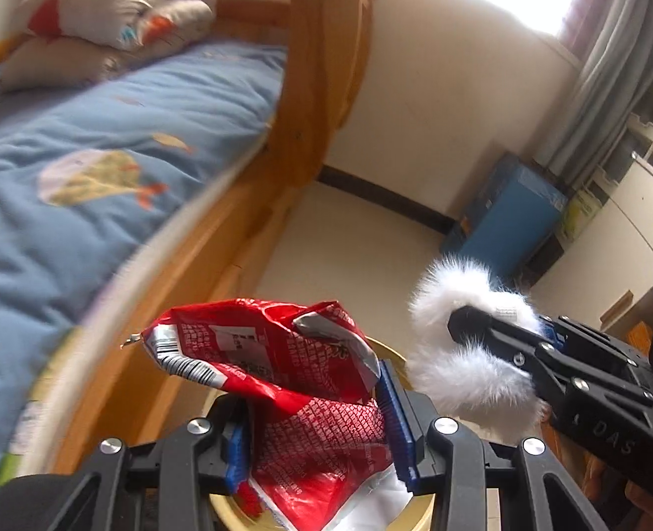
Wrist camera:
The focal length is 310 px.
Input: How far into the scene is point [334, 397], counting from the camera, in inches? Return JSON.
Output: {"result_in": 3.6}
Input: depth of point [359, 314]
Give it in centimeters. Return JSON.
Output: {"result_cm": 76.8}
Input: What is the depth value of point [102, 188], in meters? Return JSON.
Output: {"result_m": 0.228}
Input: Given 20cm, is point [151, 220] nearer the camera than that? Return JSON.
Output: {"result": false}
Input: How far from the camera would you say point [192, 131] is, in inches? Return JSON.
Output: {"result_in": 12.9}
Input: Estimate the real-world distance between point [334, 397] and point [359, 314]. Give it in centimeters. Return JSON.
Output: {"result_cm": 68.6}
